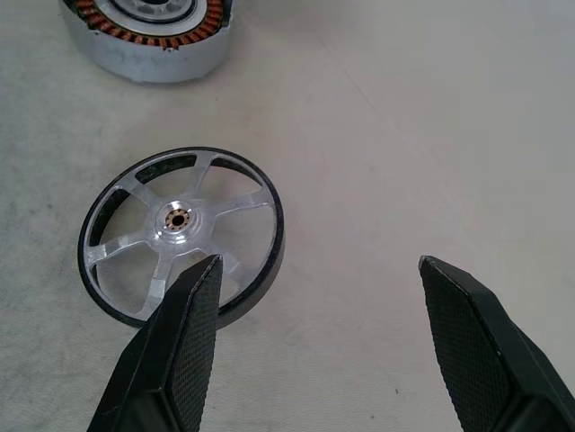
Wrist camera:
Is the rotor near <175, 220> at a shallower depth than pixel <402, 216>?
Yes
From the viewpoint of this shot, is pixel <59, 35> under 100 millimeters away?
No
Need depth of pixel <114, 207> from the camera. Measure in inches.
6.0 inches
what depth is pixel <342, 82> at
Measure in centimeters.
23.0 centimeters
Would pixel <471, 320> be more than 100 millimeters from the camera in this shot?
No
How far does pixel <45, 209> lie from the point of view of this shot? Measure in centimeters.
14.6 centimeters
